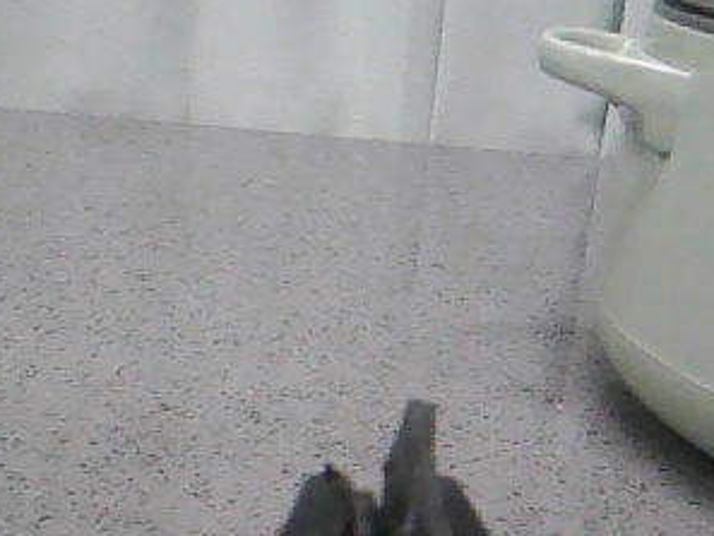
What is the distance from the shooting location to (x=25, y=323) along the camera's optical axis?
43.4 centimetres

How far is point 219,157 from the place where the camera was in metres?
0.696

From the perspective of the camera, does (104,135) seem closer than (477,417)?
No

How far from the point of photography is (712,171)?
325mm

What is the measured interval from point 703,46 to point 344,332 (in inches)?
6.98

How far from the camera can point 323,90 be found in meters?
0.775

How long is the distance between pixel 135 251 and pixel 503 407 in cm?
20.2

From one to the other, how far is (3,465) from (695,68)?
0.224m

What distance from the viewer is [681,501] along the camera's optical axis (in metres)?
0.339

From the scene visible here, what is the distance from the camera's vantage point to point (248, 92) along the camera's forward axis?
30.53 inches

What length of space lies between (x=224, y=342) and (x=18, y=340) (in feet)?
0.234

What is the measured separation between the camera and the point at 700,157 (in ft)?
1.080

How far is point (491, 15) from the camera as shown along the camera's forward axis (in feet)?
2.481

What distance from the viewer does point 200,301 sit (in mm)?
467

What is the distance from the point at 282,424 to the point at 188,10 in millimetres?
449

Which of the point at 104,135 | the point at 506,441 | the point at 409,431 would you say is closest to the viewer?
the point at 409,431

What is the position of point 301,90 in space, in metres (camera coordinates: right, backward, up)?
(-0.036, -0.775, 0.116)

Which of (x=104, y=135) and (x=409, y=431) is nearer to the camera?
(x=409, y=431)

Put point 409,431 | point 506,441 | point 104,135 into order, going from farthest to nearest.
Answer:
point 104,135 > point 506,441 > point 409,431

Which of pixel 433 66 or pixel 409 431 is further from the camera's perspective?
pixel 433 66

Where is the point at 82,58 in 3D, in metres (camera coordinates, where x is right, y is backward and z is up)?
(-0.175, -0.766, 0.134)

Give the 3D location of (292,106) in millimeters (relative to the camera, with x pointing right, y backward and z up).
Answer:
(-43, -779, 106)

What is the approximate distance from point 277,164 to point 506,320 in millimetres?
260
